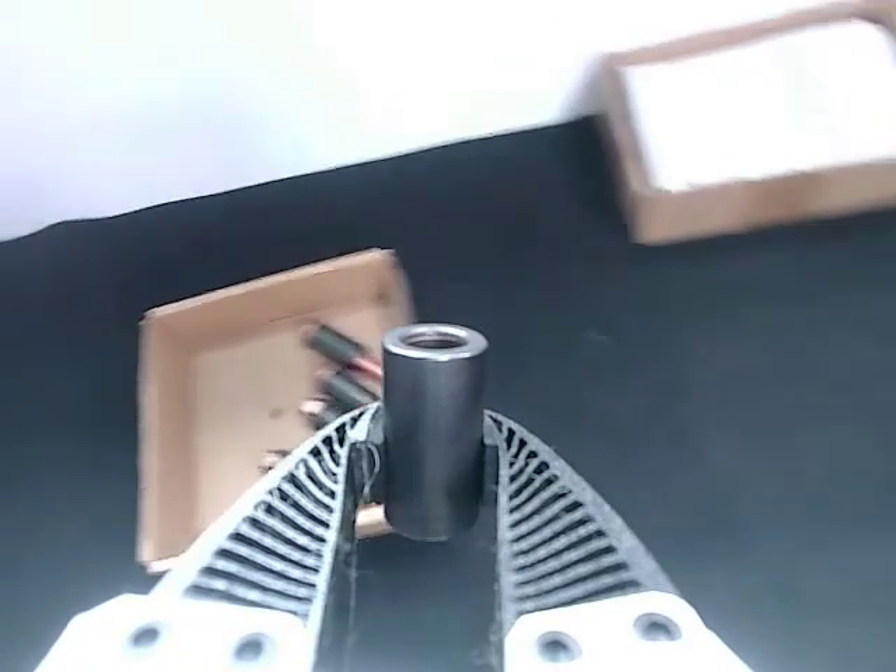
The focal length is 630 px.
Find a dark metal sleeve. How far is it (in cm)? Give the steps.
Location: (433, 373)
Endpoints: (383, 428), (482, 436)
Apparent span = √((482 - 383)² + (436 - 428)²) = 99 px
Physical span ≈ 1.9 cm
Distance = focal length × physical span / apparent span = 630 × 1.9 / 99 = 12.1 cm
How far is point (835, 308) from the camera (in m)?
0.36
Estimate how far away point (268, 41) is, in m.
0.38
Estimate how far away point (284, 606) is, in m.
0.09
